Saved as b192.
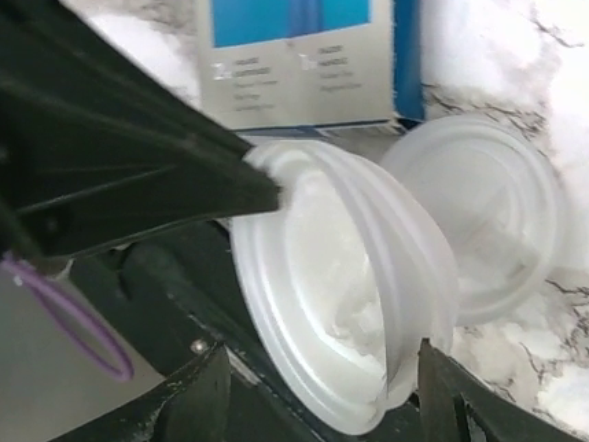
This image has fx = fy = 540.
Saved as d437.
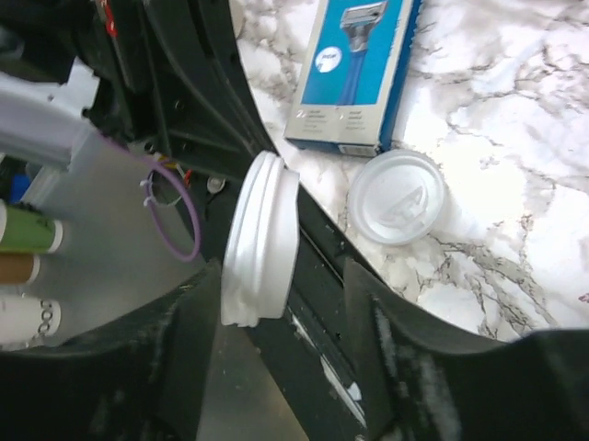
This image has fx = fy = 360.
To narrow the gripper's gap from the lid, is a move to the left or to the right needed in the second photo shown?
right
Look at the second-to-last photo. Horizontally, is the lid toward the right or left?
right
